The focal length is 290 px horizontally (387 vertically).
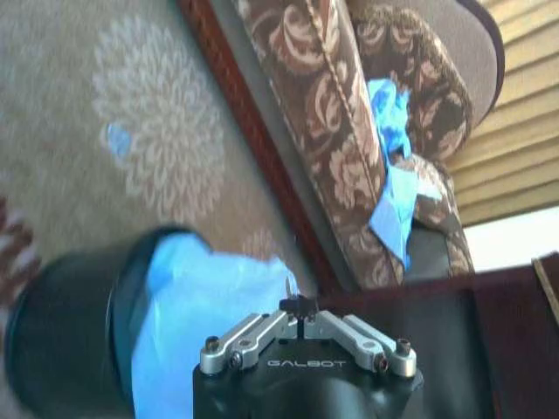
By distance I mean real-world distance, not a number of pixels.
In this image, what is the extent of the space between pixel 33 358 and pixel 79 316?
0.409ft

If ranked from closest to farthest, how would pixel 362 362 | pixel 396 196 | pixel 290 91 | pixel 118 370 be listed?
pixel 362 362 < pixel 118 370 < pixel 290 91 < pixel 396 196

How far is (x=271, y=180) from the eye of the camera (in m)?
1.058

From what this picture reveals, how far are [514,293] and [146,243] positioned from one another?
73.2 cm

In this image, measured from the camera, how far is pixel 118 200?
631 mm

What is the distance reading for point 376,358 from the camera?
0.128m

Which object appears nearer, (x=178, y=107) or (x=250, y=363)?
(x=250, y=363)

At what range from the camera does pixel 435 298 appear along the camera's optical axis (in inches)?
26.83

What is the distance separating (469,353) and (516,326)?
0.326ft

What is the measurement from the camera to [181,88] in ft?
2.793

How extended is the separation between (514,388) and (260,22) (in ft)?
2.605

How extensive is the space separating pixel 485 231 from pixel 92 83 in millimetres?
2803

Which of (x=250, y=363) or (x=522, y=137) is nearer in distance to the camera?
(x=250, y=363)

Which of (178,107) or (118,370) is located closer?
(118,370)

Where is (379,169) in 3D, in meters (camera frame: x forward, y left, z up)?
(0.968, -0.325, 0.109)

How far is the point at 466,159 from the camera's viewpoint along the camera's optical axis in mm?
2645

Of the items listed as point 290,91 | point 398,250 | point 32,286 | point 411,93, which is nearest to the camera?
point 32,286

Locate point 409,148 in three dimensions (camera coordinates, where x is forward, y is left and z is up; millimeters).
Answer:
(1406, -620, 237)

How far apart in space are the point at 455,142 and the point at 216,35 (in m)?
1.393

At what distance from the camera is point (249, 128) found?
3.106 feet

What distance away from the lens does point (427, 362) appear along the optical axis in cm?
63.3

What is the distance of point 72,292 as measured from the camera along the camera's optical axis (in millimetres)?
399

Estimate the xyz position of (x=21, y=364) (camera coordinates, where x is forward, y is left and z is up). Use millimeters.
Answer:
(431, 402, -175)
